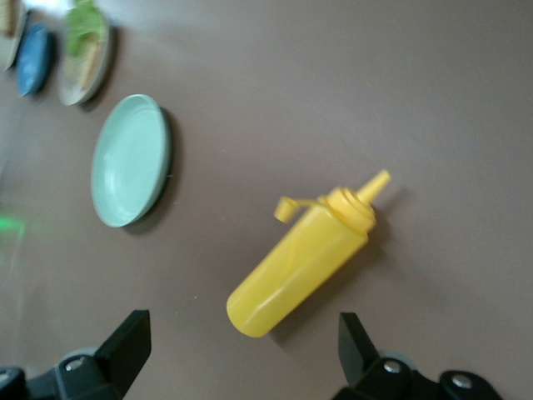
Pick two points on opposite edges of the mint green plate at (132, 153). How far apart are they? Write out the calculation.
Physical span ≈ 19.3 cm
Edge pixels: (118, 226), (144, 95)
Span in pixels = √((144 − 118)² + (226 − 95)²) = 134 px
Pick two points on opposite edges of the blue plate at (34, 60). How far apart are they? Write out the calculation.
Physical span ≈ 19.4 cm
Edge pixels: (27, 94), (41, 23)
Span in pixels = √((41 − 27)² + (94 − 23)²) = 72 px
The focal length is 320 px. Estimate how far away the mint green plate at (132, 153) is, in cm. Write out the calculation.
Depth = focal length × physical span ÷ span in pixels = 320 × 19.3 ÷ 134 = 46.1 cm
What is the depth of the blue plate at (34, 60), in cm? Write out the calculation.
Depth = focal length × physical span ÷ span in pixels = 320 × 19.4 ÷ 72 = 86.2 cm
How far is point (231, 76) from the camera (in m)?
0.39
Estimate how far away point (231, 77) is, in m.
0.39
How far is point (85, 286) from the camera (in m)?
0.56
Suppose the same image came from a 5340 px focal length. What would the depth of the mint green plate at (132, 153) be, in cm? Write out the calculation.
Depth = focal length × physical span ÷ span in pixels = 5340 × 19.3 ÷ 134 = 769.1 cm
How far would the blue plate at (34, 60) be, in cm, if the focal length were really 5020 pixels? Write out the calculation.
Depth = focal length × physical span ÷ span in pixels = 5020 × 19.4 ÷ 72 = 1352.6 cm
